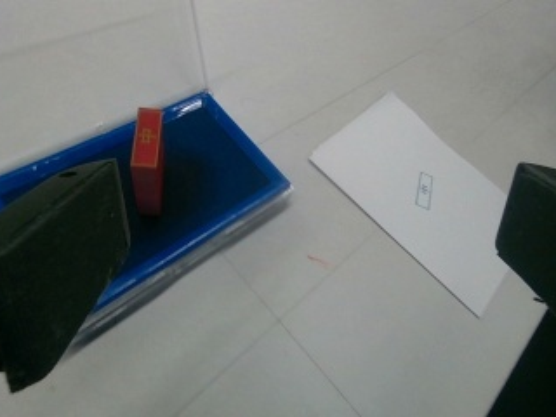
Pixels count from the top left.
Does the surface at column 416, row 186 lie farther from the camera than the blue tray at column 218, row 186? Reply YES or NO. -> YES
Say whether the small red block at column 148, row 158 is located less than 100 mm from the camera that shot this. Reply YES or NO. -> NO
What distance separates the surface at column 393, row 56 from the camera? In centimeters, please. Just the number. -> 32.8
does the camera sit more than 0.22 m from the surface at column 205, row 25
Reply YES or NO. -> YES
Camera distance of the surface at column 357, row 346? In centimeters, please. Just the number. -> 19.4
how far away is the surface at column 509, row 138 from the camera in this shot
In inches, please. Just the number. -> 12.2
